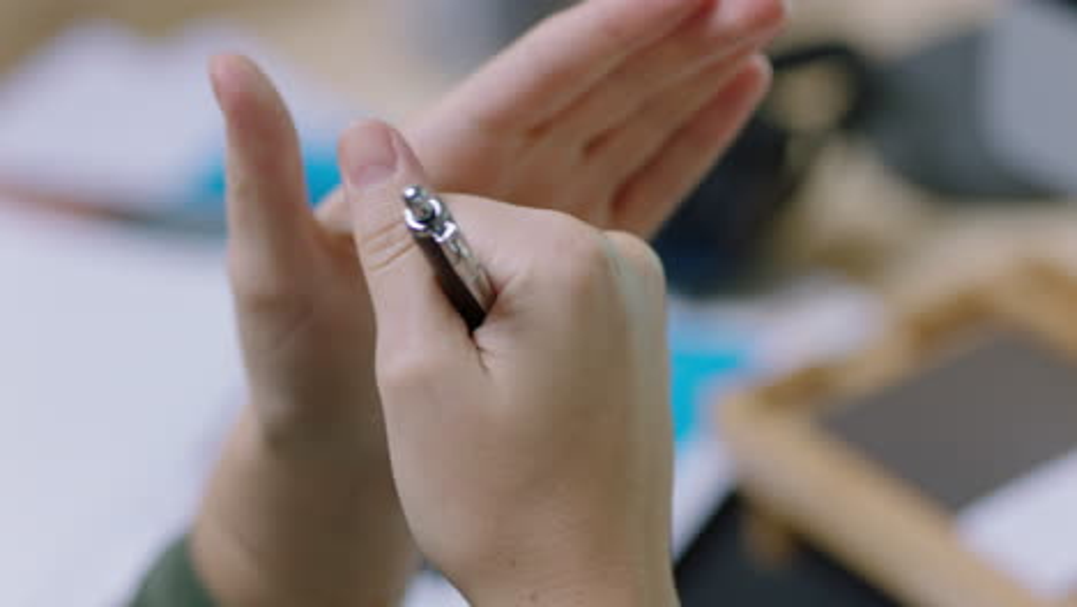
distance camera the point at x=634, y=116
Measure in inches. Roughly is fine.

24in

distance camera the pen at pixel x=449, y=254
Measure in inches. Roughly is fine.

19in

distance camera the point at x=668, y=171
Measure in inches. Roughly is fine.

24in

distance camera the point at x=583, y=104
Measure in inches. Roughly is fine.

23in

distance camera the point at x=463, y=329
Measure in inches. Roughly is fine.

19in

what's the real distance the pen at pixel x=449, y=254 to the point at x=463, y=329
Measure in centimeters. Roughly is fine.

2cm

